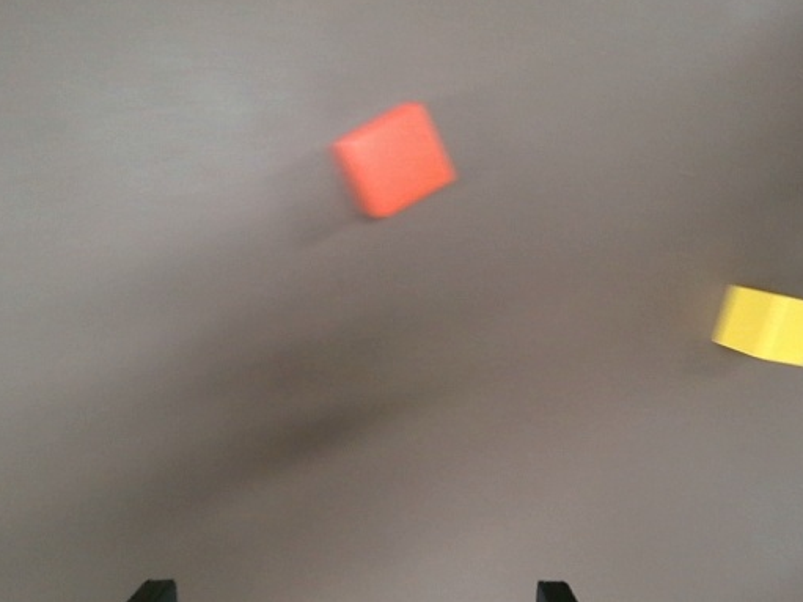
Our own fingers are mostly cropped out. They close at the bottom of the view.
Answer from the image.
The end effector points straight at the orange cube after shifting one centimetre right and sixteen centimetres up.
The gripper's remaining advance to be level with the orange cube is twenty centimetres.
